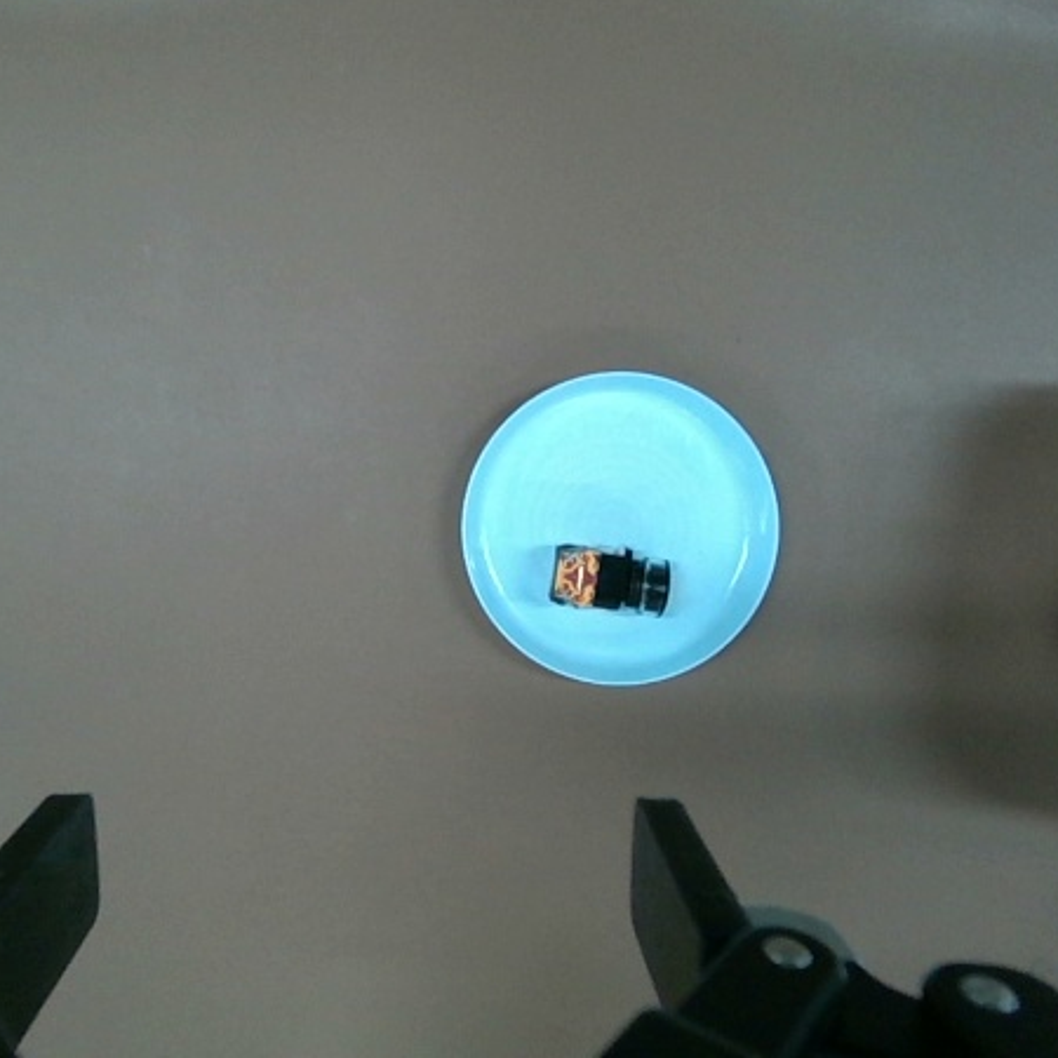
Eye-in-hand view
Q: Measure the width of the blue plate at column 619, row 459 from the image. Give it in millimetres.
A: 185 millimetres.
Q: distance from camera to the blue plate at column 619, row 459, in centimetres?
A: 54.8 centimetres.
